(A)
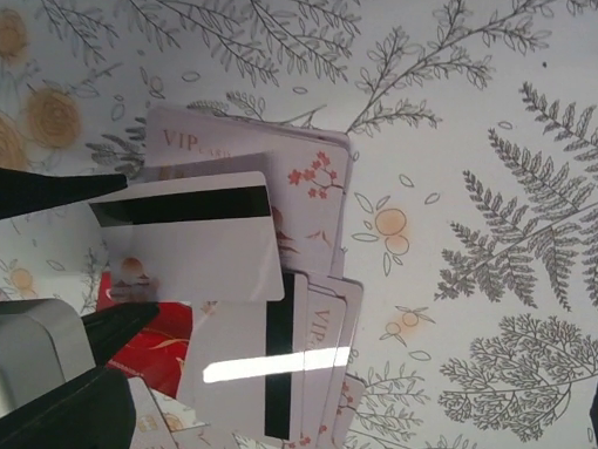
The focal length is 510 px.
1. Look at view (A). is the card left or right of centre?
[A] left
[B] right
A
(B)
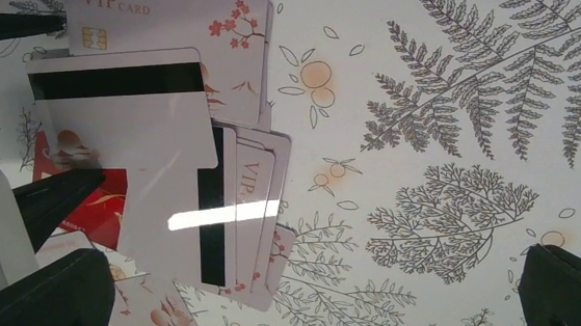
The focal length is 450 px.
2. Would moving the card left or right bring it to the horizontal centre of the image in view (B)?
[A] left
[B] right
B
